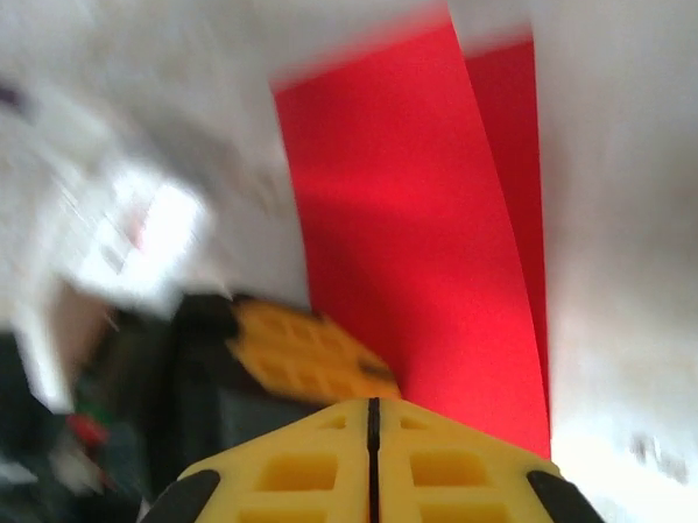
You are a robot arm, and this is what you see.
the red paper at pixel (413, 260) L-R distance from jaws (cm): 1.4 right
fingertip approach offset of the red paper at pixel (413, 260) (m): 0.081
